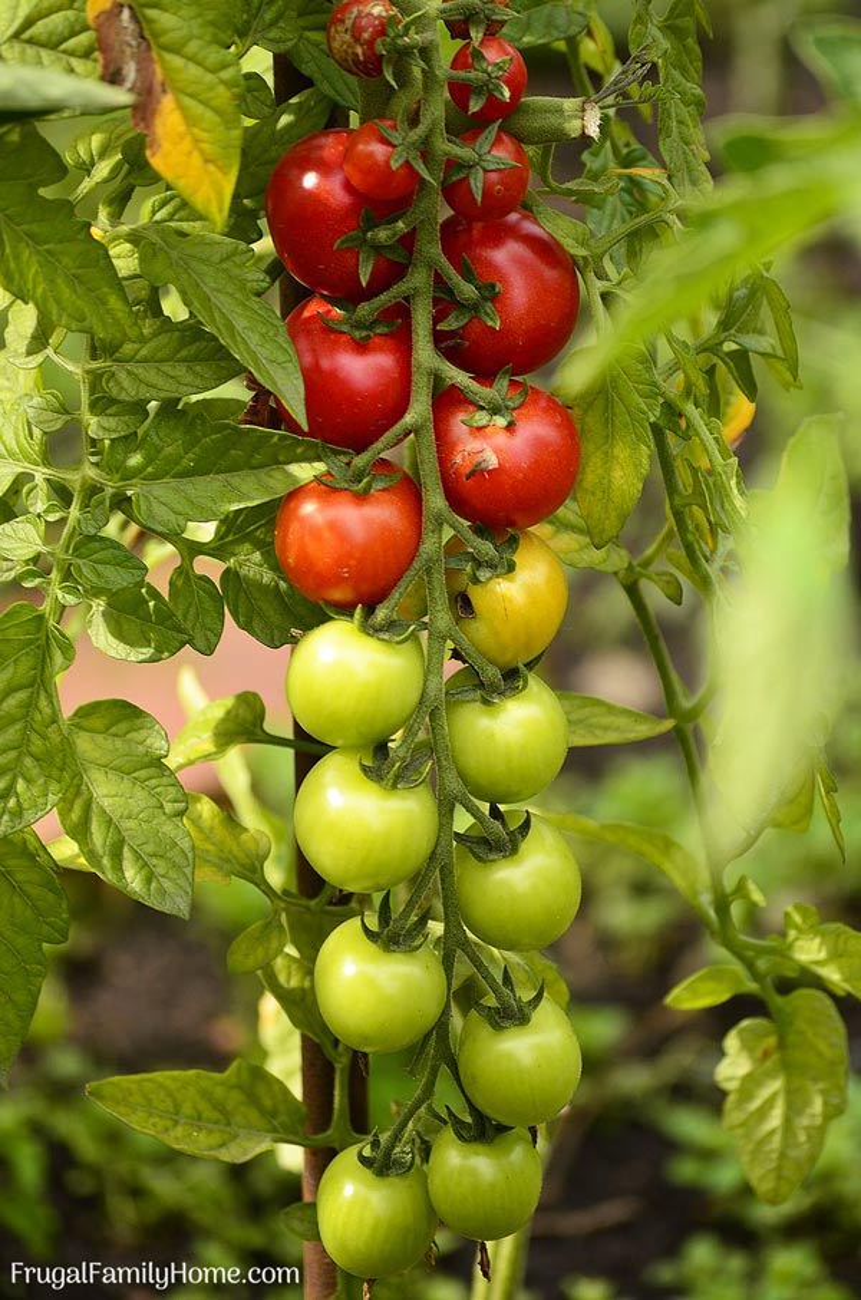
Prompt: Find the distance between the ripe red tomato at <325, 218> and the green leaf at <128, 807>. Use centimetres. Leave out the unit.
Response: 12.3

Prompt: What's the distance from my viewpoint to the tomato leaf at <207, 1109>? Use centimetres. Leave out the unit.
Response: 50.8

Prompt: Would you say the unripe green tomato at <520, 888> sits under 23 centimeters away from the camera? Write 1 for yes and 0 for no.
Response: 0

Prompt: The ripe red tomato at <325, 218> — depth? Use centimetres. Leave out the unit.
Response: 43.1

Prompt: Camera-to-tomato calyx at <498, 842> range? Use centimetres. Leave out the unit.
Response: 43.3

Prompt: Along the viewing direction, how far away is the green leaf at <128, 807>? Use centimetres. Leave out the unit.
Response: 43.5

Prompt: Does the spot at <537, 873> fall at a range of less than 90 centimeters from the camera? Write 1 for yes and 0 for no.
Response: 1

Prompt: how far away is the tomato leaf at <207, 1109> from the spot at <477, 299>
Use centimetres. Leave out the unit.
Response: 20.2

